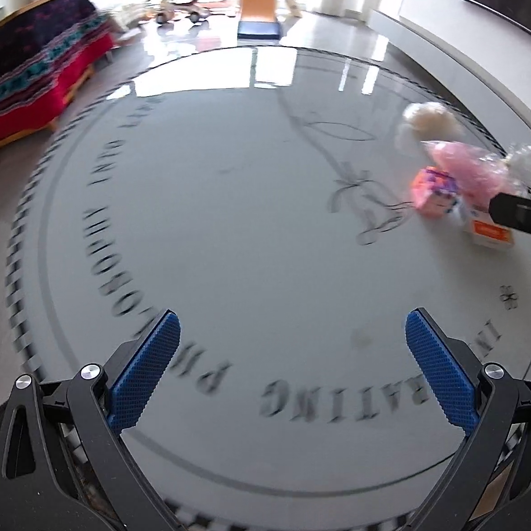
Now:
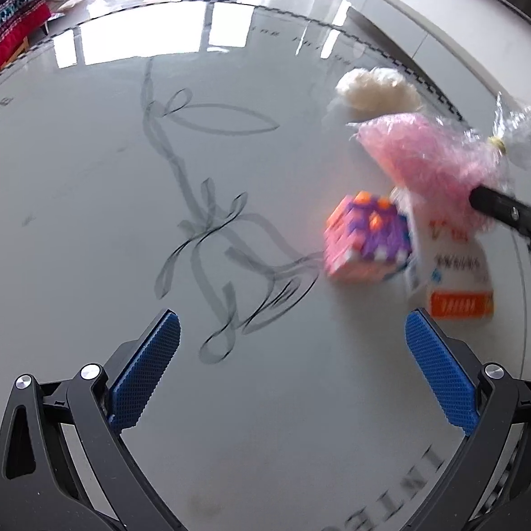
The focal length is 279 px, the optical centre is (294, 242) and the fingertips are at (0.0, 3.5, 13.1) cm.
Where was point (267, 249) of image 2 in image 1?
[383, 196]
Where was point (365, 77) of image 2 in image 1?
[422, 109]
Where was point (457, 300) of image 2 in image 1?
[488, 227]
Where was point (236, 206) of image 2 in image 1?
[364, 175]
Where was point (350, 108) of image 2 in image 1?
[413, 129]
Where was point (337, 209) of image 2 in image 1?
[417, 178]
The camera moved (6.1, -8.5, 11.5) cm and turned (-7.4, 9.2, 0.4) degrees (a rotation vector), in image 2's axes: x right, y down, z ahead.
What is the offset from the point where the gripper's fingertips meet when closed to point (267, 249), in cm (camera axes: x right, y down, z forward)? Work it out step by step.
In image 1: (383, 196)
Lens distortion: small
Corrected for the turn = (383, 196) rotated by (7.4, -9.2, -0.4) degrees = (337, 160)
Disparity in y = 160 - 249 = -89 px
Pixels from centre = 160 - 242 = -82 px
Depth = (focal length * move down - pixels from centre * move ahead) / disparity = (279 * (-8.5) - (-82) * 11.5) / (-89) = (-2371.5 - (-943)) / (-89) = -1428.5 / (-89) = 16.1 cm
Right of the camera = (x - centre x) * depth / focal length = (267 - 294) * 16.1 / 279 = -1.6 cm
Down from the camera = (y - centre y) * depth / focal length = (249 - 242) * 16.1 / 279 = 0.4 cm
From the fingertips = (right, down, depth) - fingertips = (-1.6, 0.4, 16.1) - (0.0, 3.5, 13.1) = (-1.6, -3.1, 3.0) cm
Would closing now pinch that exact spot? no
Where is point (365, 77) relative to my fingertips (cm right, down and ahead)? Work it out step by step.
In image 1: (422, 109)
Lens distortion: too large to triangulate
Depth by eye: about 20.9 cm
Right of the camera: about 6.3 cm
Down from the camera: about -14.6 cm
From the fingertips = (right, down, depth) - fingertips = (6.3, -14.6, 20.9) - (0.0, 3.5, 13.1) = (6.3, -18.1, 7.8) cm
Would closing now pinch that exact spot? no
